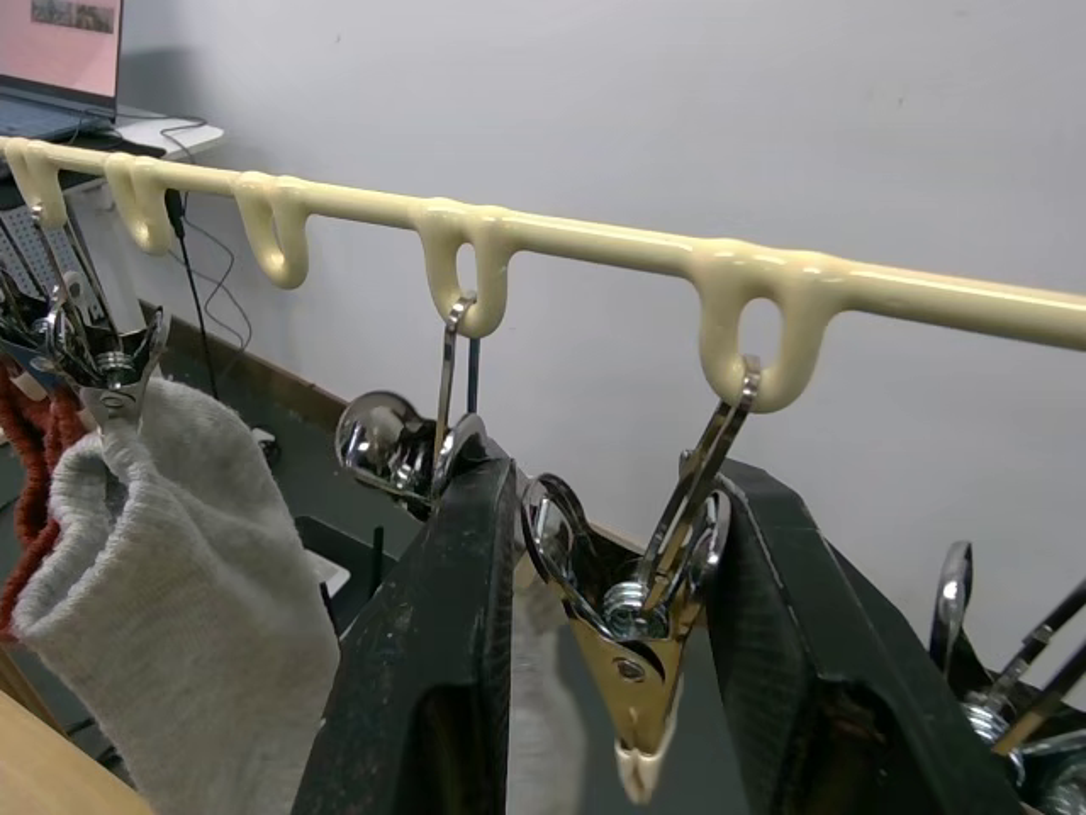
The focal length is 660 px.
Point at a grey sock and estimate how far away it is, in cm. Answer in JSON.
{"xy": [168, 561], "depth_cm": 14.3}
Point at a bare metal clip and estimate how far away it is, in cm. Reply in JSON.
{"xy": [637, 680], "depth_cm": 9.3}
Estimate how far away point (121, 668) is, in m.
0.138
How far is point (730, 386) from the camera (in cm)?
8.8
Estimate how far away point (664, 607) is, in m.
0.084
